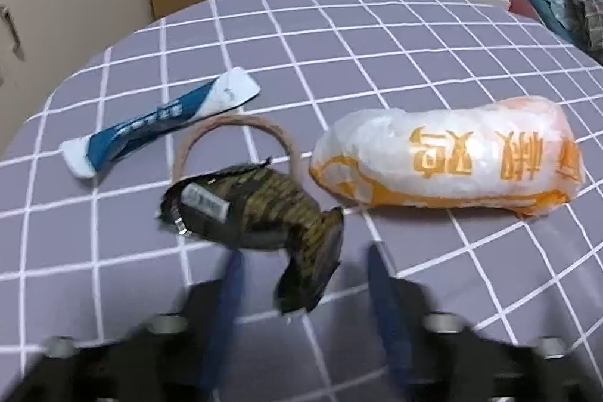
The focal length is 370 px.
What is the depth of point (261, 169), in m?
0.138
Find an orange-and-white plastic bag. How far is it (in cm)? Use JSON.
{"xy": [449, 157], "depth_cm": 12.6}
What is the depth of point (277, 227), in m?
0.124
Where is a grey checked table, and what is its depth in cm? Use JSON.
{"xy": [419, 50], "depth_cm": 23.8}
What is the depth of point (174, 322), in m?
0.077
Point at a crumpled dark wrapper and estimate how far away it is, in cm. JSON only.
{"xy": [252, 211], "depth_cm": 12.6}
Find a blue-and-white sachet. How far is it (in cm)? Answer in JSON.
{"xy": [163, 124], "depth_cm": 16.6}
